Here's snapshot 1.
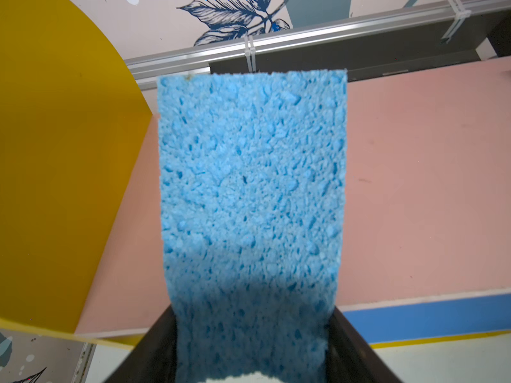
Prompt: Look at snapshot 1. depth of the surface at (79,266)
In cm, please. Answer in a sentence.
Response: Judging by eye, the surface at (79,266) is 12.6 cm from the camera.

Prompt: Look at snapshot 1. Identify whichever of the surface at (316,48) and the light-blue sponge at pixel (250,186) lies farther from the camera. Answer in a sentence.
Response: Between the light-blue sponge at pixel (250,186) and the surface at (316,48), the one that lies farther from the camera is the surface at (316,48).

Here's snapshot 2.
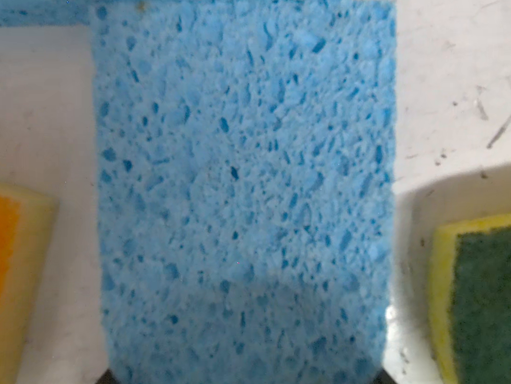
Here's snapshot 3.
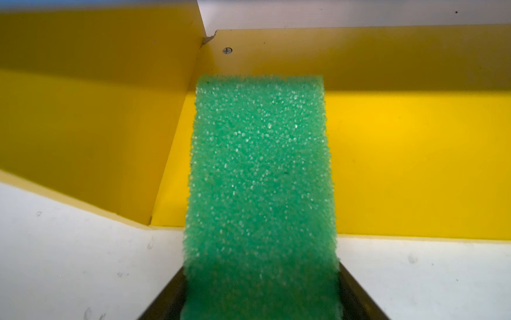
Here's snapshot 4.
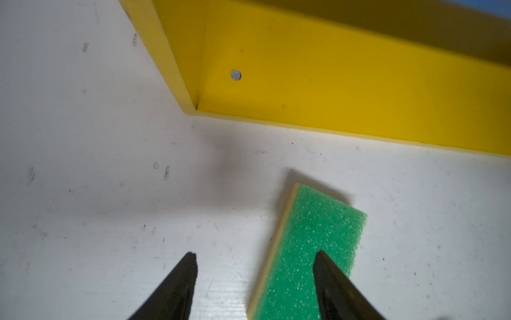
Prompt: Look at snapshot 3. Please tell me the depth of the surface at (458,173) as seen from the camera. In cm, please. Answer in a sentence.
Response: The camera sees the surface at (458,173) at a depth of 13.0 cm.

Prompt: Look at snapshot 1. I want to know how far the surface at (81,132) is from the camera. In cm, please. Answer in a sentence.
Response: The estimated depth of the surface at (81,132) from the camera is 13.8 cm.

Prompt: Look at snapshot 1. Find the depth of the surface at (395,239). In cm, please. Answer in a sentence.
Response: The distance between the lens and the surface at (395,239) is 13.1 cm.

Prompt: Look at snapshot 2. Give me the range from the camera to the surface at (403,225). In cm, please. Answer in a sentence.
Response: In camera coordinates, the surface at (403,225) has a depth of 8.5 cm.

